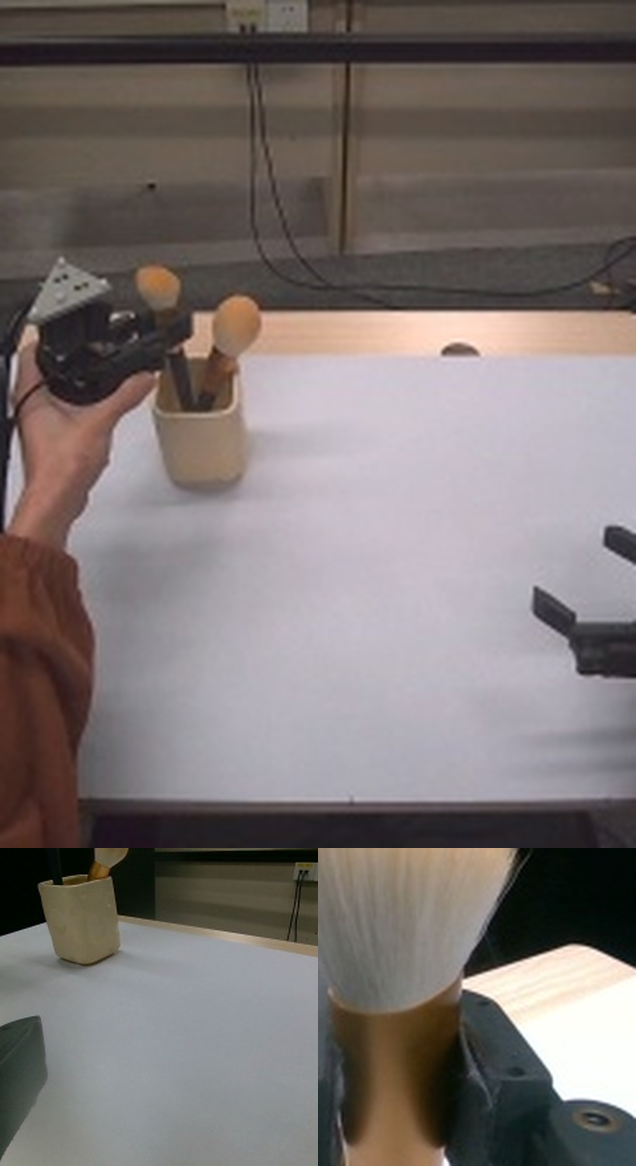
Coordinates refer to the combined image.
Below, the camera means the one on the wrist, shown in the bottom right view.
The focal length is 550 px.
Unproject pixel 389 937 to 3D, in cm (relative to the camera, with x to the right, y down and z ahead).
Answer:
(-1.2, -0.9, 7.4)

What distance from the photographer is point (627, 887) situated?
4.039 ft

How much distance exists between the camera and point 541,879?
4.615 ft

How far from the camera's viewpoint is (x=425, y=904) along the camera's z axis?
0.240ft

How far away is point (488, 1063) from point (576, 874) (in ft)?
4.254

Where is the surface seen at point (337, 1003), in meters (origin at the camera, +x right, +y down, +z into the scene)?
(-0.022, -0.001, 0.083)

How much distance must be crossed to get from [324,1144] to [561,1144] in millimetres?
32

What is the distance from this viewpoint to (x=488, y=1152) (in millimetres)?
79

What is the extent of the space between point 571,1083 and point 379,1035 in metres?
0.368

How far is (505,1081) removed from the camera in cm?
7.6

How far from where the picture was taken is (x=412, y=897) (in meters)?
0.072

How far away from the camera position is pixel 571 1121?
2.96 inches

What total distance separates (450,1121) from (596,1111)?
0.088 ft

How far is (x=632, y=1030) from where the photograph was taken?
1.714 feet
